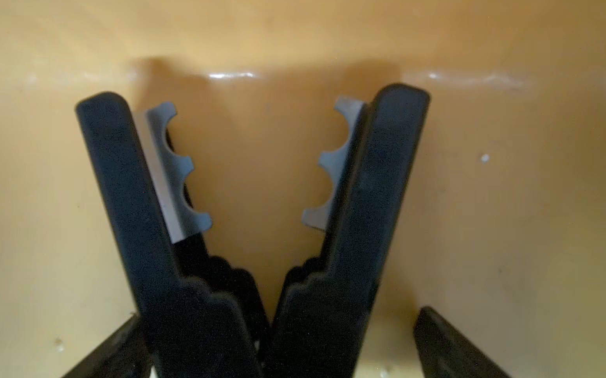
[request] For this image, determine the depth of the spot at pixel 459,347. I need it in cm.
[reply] Approx. 8.0 centimeters.
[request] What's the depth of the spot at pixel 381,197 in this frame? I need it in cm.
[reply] Approx. 7.2 centimeters.
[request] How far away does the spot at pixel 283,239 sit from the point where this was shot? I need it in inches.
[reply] Approx. 3.8 inches.
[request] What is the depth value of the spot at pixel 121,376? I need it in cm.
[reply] Approx. 7.7 centimeters.
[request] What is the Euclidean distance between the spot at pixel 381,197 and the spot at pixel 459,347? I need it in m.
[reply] Approx. 0.046 meters.
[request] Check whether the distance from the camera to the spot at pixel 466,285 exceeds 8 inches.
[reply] No.
